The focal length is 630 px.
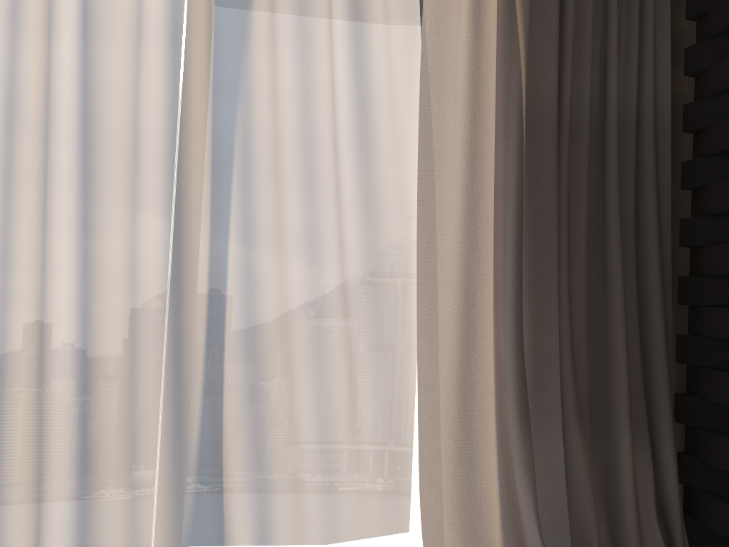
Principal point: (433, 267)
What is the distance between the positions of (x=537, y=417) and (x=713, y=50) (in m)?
1.34

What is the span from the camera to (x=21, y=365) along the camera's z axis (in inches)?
53.0

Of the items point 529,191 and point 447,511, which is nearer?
point 447,511

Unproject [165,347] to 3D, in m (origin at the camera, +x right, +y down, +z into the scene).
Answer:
(-0.67, 0.20, 1.57)

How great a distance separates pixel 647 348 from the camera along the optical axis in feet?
7.04

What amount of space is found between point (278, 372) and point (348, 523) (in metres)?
0.48

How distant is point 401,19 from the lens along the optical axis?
1.87 m

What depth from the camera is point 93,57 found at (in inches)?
56.7

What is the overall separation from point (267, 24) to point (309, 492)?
1.26 meters

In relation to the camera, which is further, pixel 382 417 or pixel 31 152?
pixel 382 417

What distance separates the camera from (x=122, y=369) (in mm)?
1449

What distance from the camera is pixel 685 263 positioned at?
225cm

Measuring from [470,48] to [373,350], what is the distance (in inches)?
38.2

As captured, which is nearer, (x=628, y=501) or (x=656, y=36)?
(x=628, y=501)

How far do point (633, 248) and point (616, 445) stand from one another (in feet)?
2.16

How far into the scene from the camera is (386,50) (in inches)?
71.3

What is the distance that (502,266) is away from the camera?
1.90 metres

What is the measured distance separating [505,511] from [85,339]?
4.13ft

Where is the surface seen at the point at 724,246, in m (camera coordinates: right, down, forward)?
(0.91, -0.06, 1.96)

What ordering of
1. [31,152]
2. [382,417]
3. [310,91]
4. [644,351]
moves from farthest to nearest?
[644,351], [382,417], [310,91], [31,152]

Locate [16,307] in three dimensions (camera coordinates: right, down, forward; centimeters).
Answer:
(-90, 9, 135)

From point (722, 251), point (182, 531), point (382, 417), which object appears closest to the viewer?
point (182, 531)

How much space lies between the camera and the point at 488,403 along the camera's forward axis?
1.83 metres
